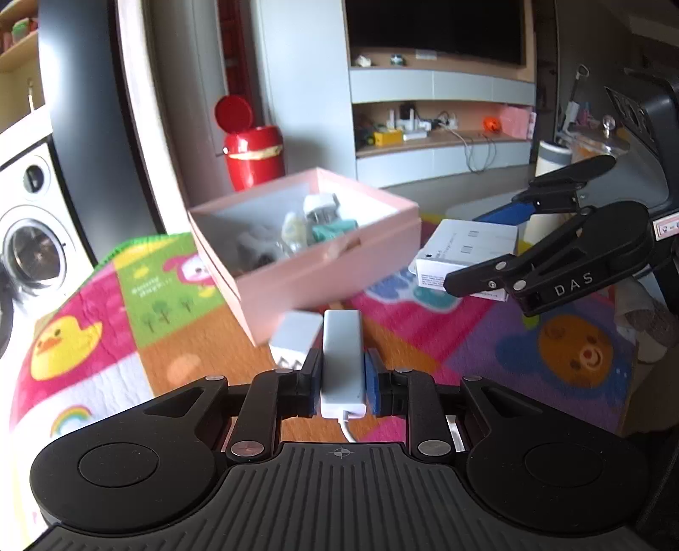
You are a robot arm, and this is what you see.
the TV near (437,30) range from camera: 1.51m
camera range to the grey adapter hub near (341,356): 0.14m
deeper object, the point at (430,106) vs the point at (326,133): the point at (430,106)
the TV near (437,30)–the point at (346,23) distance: 0.68m
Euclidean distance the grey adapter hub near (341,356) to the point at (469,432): 0.07m
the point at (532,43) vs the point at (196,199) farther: the point at (532,43)
